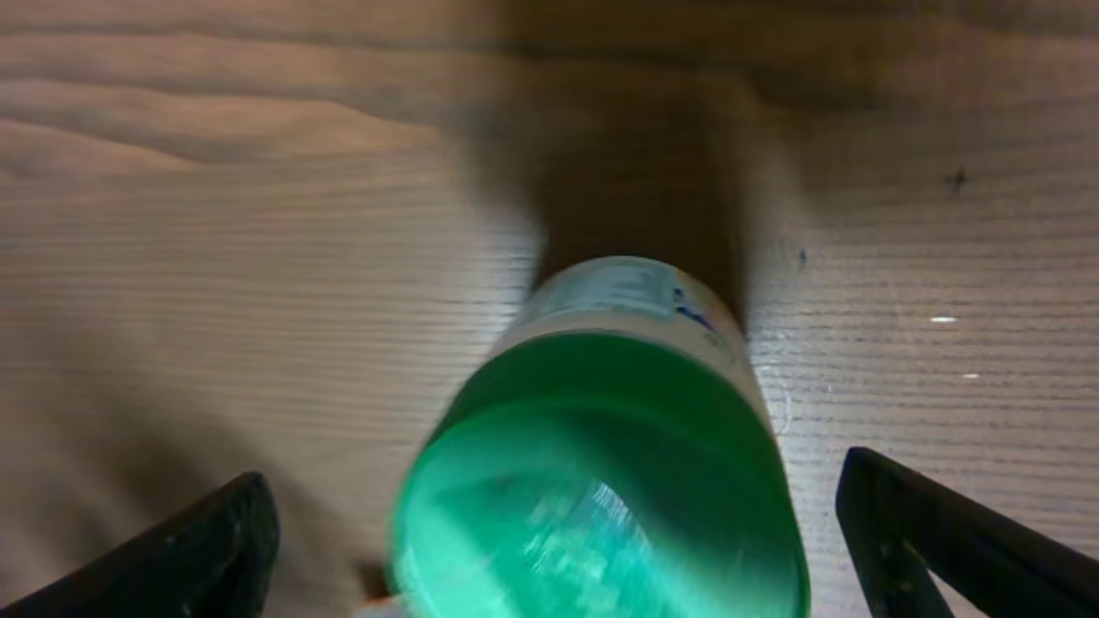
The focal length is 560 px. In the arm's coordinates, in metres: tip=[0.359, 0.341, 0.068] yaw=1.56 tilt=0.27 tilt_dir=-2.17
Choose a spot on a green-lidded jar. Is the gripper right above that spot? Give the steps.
Green-lidded jar: at (593, 505)
Where the gripper would land: (543, 511)
Offset right in the picture ≈ 0.010 m
Offset up in the picture ≈ 0.009 m
Picture right, in the arm's axes = (cos(yaw), sin(yaw)) = (cos(1.56), sin(1.56)) = (0.011, 1.000)
Picture up, in the arm's axes = (-sin(yaw), cos(yaw)) = (-1.000, 0.011)
Move = offset right × picture right + offset up × picture up = 0.010 × (0.011, 1.000) + 0.009 × (-1.000, 0.011) = (-0.009, 0.010) m
Goal = tip + move = (0.359, 0.341) + (-0.009, 0.010) = (0.350, 0.351) m
Length of the move = √((-0.009)² + 0.010²) = 0.013 m
Lined up (within 0.02 m)? 0.013 < 0.02, so yes
